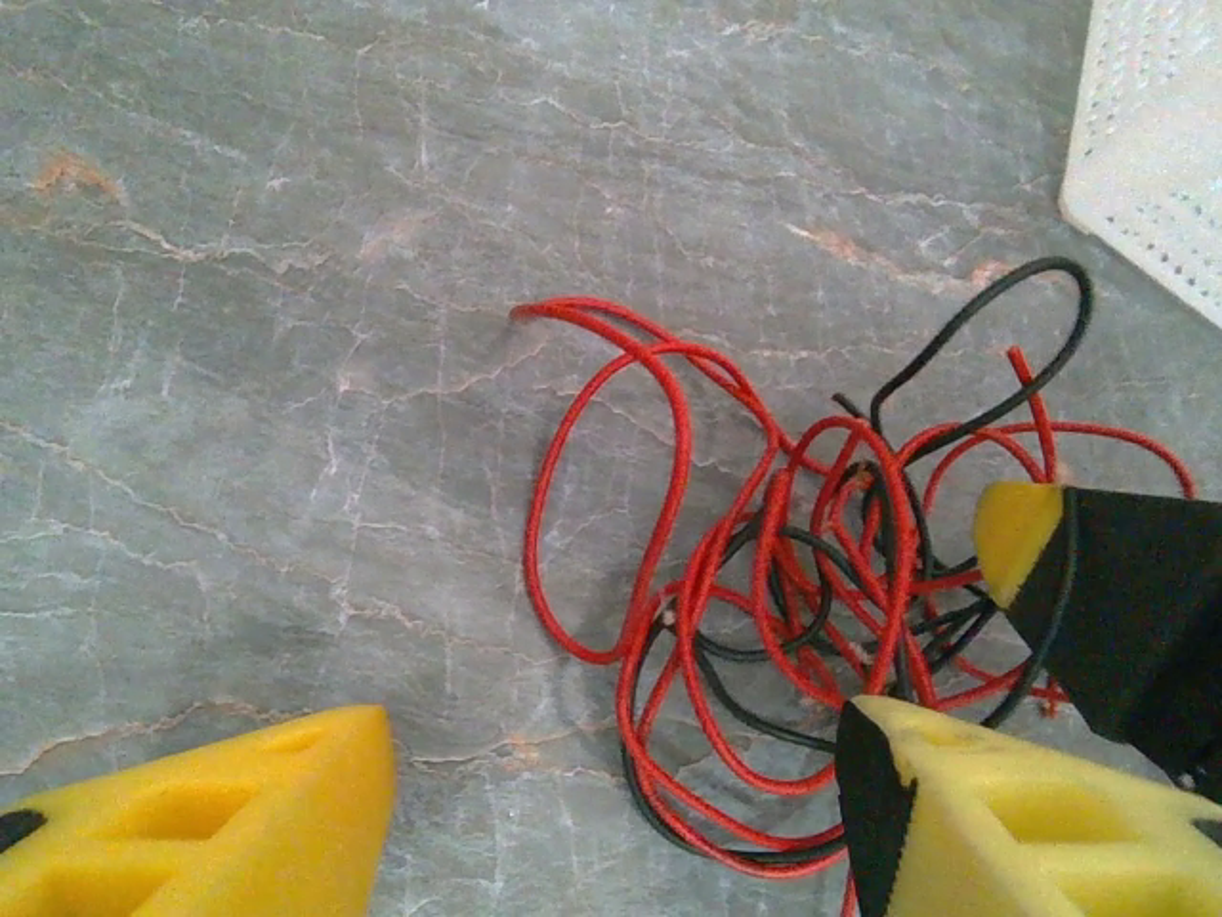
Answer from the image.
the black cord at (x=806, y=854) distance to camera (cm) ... 20.5
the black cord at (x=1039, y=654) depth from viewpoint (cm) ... 17.8
